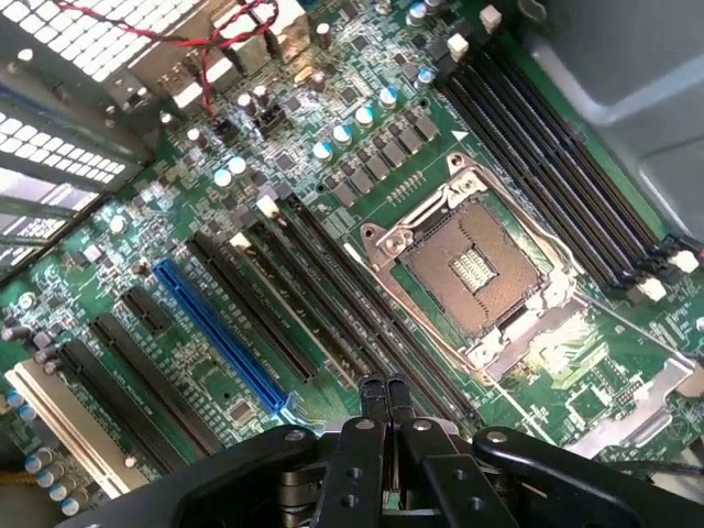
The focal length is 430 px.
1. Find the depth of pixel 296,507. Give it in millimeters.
99 mm
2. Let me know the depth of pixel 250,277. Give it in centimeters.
21.4 cm
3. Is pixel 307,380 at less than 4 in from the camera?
No
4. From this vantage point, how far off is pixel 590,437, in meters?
0.164 m
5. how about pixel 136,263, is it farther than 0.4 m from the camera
No
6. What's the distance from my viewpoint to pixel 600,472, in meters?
0.087 m
